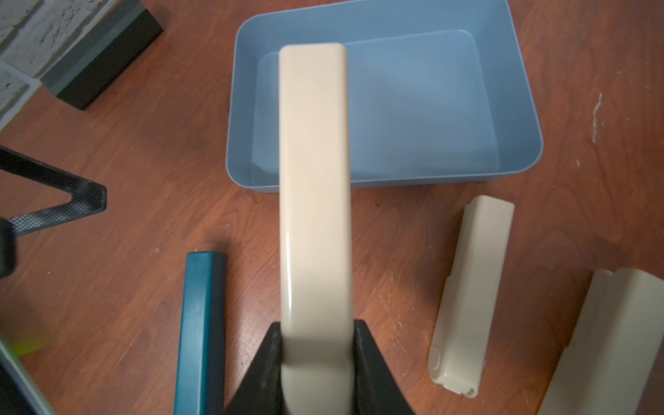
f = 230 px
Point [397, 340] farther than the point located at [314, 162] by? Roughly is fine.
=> 13 centimeters
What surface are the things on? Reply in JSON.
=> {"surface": "reddish-brown wood"}
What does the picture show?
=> A black gripper holds up a long, glossy beige object near an empty blue-grey tray, with other beige and dark elongated objects lying around it.
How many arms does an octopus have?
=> Eight
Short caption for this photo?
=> Gripper holding a beige block
